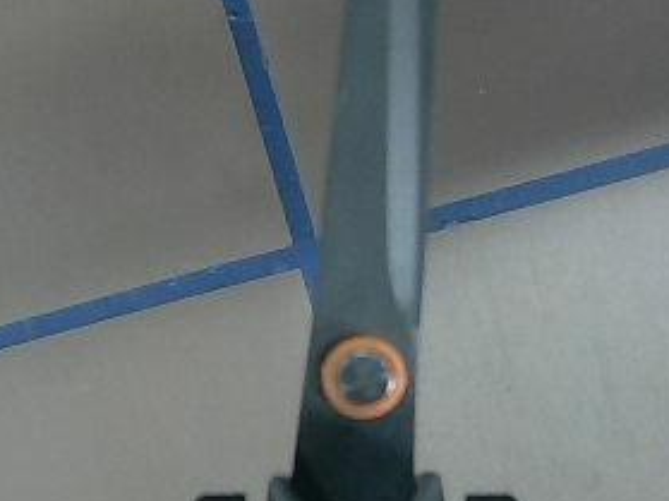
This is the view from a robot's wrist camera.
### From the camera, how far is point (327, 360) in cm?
approx. 14.2 cm

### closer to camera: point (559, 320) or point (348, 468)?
point (348, 468)

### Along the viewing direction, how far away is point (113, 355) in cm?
approx. 46.0 cm

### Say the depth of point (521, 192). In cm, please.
approx. 44.8 cm

